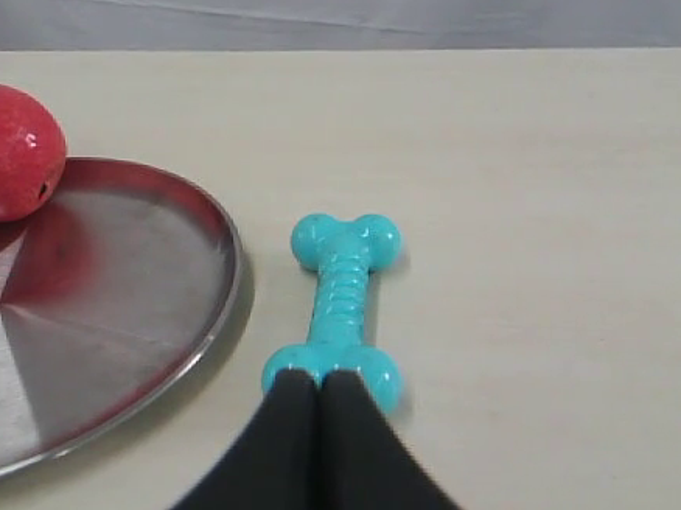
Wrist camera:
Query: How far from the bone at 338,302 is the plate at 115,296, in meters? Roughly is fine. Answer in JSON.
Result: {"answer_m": 0.13}
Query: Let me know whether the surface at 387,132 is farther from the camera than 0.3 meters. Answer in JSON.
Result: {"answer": true}
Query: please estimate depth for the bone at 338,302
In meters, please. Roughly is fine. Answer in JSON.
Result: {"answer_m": 0.37}
